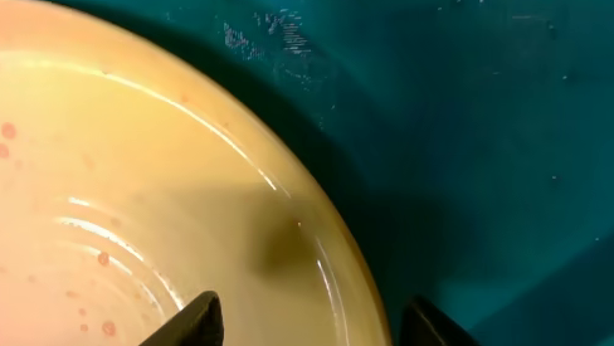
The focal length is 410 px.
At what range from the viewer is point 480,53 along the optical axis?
3.51 inches

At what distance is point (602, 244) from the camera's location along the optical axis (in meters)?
0.098

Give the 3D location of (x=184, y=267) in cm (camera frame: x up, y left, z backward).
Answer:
(-2.6, 3.3, -11.2)

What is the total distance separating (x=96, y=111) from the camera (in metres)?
0.103

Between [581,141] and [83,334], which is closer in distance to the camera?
[581,141]

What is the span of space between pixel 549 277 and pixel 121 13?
0.413 ft

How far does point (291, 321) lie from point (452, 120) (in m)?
0.066

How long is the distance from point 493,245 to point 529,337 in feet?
0.085

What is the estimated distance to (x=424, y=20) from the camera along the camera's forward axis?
0.089m

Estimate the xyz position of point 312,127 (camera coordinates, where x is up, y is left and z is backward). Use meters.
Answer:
(0.011, -0.001, -0.101)

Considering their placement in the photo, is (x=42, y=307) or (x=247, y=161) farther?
(x=42, y=307)

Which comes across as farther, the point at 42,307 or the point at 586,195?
the point at 42,307

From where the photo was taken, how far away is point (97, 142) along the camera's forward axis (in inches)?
4.18

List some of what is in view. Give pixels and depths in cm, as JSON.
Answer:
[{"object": "tray", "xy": [515, 130], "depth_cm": 9.3}]

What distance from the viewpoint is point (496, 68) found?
0.090 m

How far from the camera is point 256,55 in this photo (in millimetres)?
97

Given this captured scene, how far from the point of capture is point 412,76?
9.3cm

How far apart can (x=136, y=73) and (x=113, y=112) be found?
1.3 centimetres
